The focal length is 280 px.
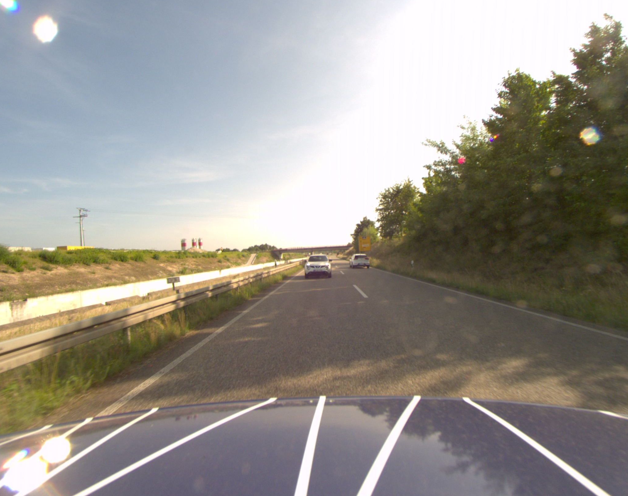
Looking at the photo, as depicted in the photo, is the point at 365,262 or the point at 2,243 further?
the point at 2,243

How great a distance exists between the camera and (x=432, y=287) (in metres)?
12.8

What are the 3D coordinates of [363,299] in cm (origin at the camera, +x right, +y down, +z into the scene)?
(182, 187, 1002)

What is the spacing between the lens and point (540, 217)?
13275 millimetres

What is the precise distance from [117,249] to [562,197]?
87.2m

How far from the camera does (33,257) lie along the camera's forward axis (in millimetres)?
49823

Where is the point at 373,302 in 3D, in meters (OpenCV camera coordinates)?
(2.02, 1.84, 9.24)

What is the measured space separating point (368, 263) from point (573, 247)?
16.8 m

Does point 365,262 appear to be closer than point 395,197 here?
Yes

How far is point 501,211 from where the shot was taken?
12.8 metres

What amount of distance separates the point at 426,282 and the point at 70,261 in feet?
211

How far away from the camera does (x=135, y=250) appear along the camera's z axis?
78.0 metres

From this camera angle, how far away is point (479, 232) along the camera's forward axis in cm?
1680

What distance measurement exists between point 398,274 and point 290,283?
889 centimetres

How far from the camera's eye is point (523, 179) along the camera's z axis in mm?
11901

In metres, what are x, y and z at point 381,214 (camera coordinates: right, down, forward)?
(12.71, -6.14, 51.92)

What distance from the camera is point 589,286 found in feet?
29.4

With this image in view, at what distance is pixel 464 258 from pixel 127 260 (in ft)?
244

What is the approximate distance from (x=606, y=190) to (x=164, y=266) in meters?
84.5

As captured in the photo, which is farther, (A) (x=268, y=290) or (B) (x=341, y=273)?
(B) (x=341, y=273)

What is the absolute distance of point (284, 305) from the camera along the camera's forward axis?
30.3ft

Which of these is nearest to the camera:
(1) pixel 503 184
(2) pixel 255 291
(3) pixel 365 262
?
(2) pixel 255 291

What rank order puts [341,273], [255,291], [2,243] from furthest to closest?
[2,243] → [341,273] → [255,291]
